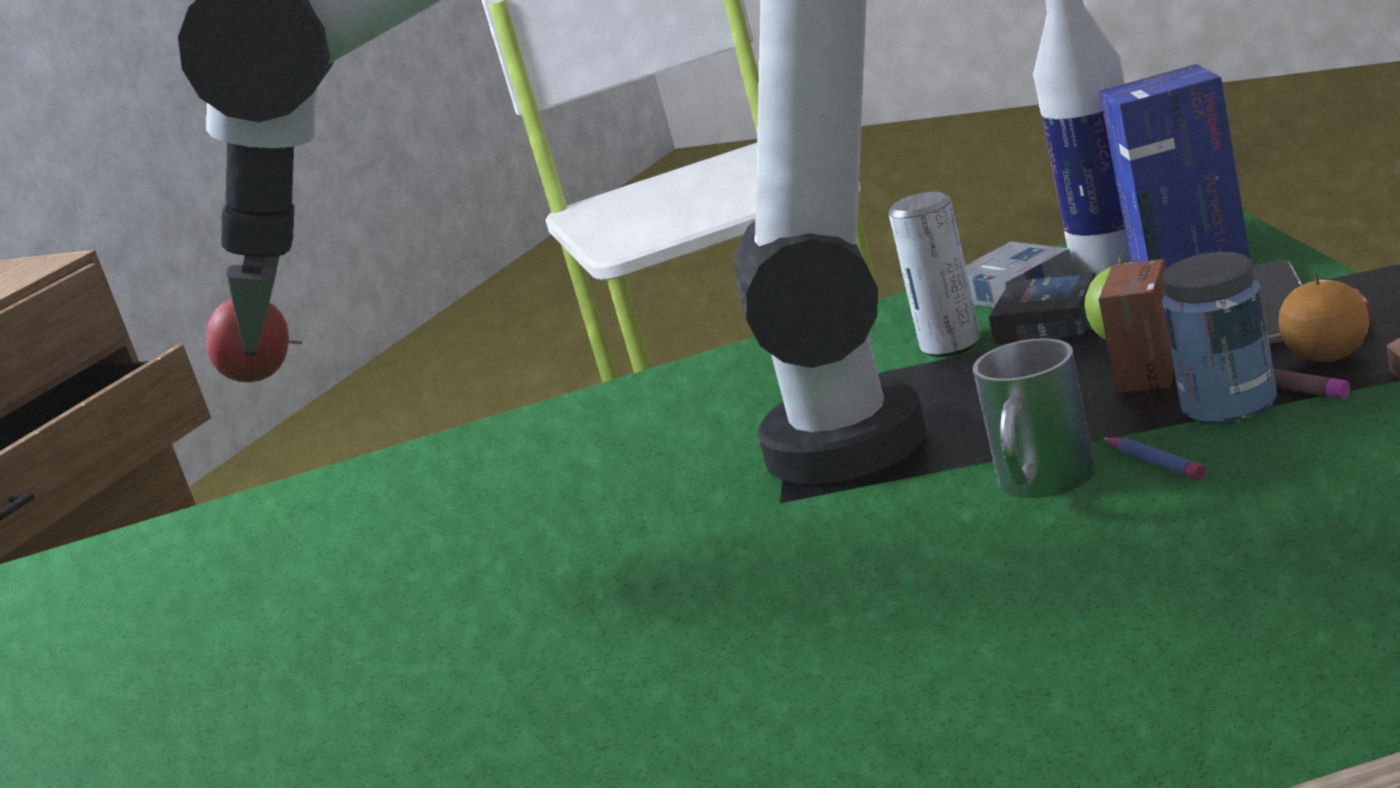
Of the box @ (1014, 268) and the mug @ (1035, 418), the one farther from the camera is the box.
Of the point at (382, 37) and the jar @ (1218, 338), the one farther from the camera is the point at (382, 37).
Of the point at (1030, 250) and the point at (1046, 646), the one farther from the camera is the point at (1030, 250).
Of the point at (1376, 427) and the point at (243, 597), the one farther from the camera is the point at (243, 597).
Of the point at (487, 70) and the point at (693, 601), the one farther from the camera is the point at (487, 70).
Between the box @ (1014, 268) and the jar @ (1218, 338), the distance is 1.3ft.
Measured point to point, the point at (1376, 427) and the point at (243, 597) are 2.9ft apart.
